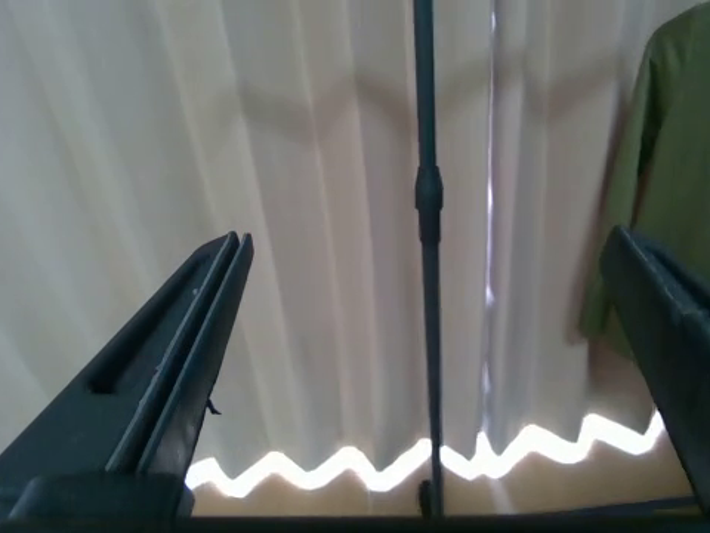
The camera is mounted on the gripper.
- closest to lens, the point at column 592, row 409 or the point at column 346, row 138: the point at column 346, row 138
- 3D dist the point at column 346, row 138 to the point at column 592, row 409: 89.2cm
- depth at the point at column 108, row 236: 89.8cm
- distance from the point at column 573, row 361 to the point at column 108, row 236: 97.7cm
